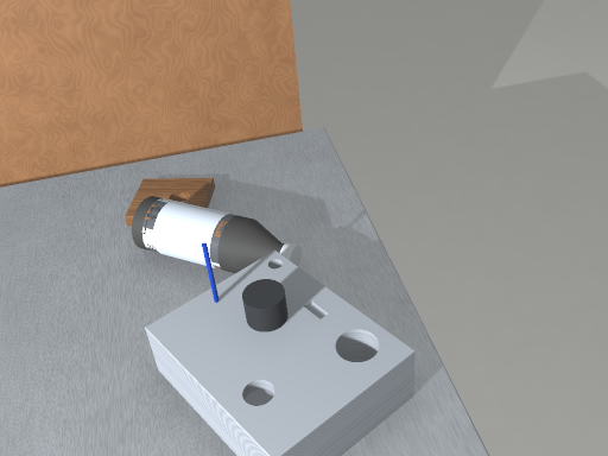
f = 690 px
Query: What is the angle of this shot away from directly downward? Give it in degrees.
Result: about 52 degrees
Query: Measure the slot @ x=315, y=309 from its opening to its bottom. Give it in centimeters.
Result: about 0.4 centimeters
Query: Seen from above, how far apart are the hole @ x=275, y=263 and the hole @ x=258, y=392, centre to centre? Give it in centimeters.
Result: about 15.9 centimeters
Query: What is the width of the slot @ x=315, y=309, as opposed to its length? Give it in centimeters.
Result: about 1.0 centimeters
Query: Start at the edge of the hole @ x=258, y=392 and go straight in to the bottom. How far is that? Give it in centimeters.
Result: about 1.2 centimeters
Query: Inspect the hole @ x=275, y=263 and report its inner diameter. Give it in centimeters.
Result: about 1.5 centimeters
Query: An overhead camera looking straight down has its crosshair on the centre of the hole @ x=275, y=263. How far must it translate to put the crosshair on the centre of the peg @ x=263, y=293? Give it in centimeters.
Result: about 7.3 centimeters
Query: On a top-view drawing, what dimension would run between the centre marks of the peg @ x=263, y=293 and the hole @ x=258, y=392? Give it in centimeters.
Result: about 8.6 centimeters
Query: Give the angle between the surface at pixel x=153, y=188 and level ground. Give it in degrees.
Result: about 0 degrees
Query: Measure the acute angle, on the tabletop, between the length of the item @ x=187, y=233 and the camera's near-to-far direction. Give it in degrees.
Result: about 61 degrees
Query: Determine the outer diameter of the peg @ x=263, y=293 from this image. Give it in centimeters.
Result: about 3.8 centimeters
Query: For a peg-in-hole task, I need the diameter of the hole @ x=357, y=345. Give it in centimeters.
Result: about 3.8 centimeters
